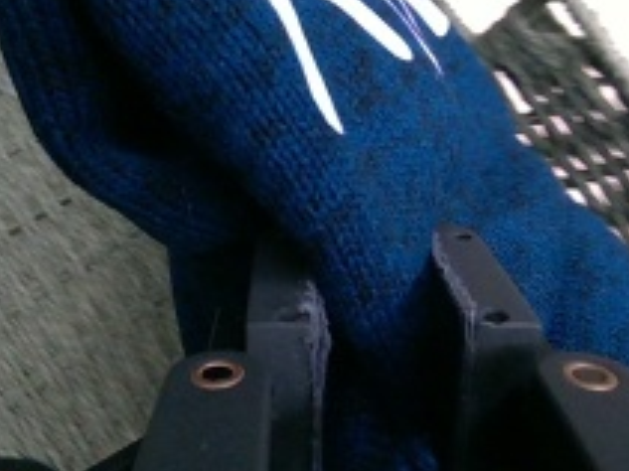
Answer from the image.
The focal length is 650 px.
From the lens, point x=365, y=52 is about 11.2 cm away.
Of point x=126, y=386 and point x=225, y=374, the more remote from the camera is point x=126, y=386.
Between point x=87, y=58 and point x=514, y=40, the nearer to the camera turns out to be point x=87, y=58.
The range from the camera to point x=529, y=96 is 21.5 cm.
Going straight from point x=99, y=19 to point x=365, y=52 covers 4.7 cm.
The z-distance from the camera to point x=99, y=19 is 8.2 cm.
